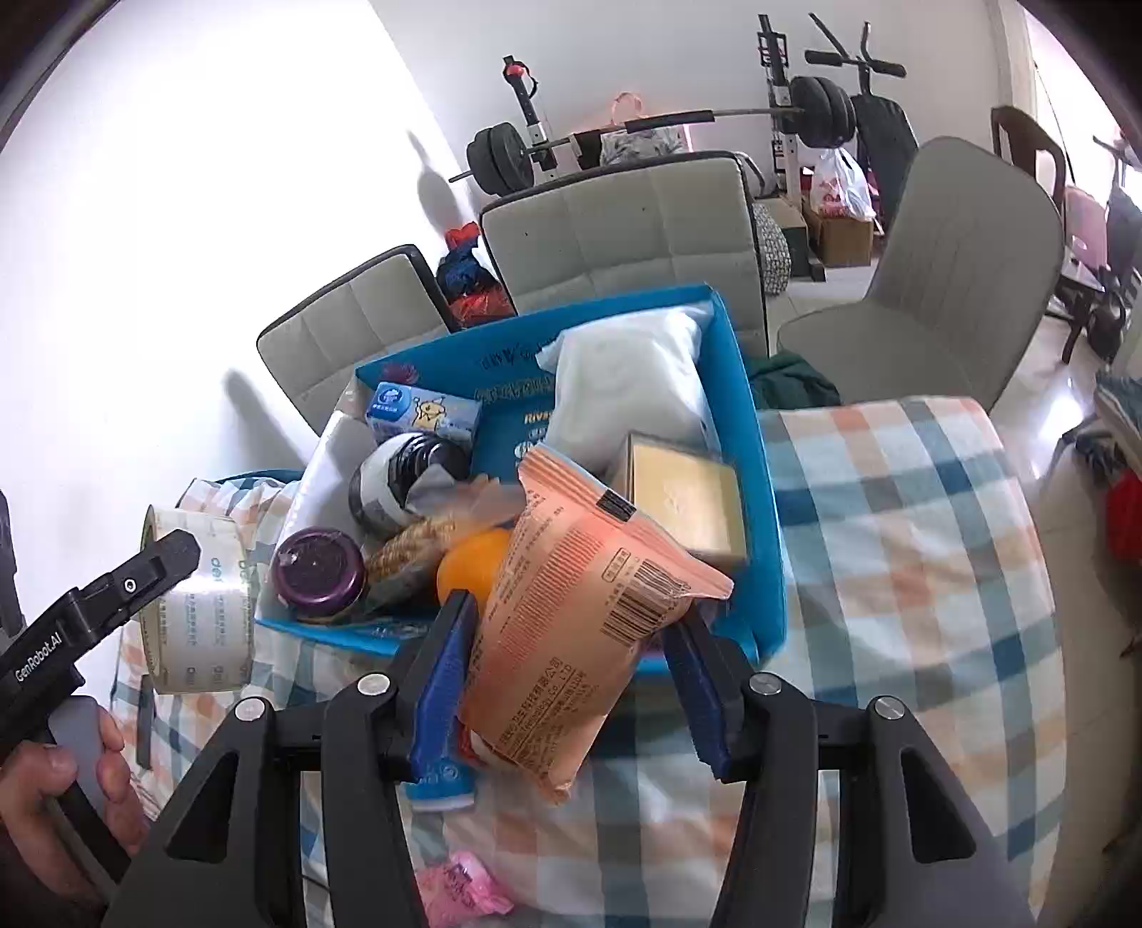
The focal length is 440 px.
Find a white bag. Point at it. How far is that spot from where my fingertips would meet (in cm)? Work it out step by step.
Where the fingertips would meet: at (572, 604), depth ≈ 12.9 cm
White bag: at (629, 379), depth ≈ 23.7 cm
Ahead = object depth - fingertip depth = 23.7 - 12.9 = 10.8 cm
Right of the fingertips ≈ 3.2 cm
Down from the fingertips ≈ -9.4 cm
Straight-line distance = √(ahead² + right² + down²) = √(10.8² + 3.2² + (-9.4)²) = 14.7 cm
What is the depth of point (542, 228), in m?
0.545
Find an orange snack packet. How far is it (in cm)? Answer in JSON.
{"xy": [579, 607], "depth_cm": 9.9}
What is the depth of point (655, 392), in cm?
22.9
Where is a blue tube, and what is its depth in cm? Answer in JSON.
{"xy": [443, 779], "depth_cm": 22.2}
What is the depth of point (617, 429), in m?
0.238
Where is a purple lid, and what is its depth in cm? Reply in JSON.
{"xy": [318, 572], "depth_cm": 26.2}
